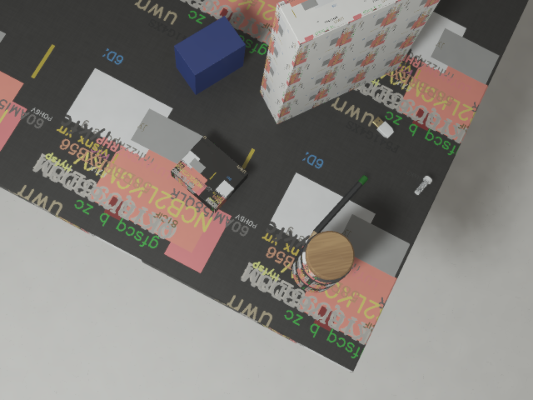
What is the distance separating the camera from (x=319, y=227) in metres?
1.064

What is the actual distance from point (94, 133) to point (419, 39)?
0.503m

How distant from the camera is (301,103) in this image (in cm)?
106.2

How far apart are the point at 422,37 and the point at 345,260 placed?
0.419 m

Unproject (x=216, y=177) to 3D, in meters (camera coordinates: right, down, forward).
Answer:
(-0.070, -0.030, 1.048)

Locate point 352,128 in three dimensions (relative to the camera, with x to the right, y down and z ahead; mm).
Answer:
(126, -104, 1110)

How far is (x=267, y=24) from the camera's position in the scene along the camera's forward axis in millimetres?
1136

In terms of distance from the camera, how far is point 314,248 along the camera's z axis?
0.920 m

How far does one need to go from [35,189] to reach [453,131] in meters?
0.606

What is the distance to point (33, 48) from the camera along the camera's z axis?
109.9cm

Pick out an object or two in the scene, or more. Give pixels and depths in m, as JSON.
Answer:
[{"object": "USB stick", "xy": [383, 127], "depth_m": 1.104}]

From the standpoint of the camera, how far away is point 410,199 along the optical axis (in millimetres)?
1093

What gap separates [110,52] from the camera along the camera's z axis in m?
1.107

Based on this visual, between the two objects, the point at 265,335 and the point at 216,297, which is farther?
the point at 265,335

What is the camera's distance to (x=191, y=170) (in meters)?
1.048

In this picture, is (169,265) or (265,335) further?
(265,335)

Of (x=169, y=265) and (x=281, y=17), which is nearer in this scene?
(x=281, y=17)

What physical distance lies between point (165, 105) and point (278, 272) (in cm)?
29.0
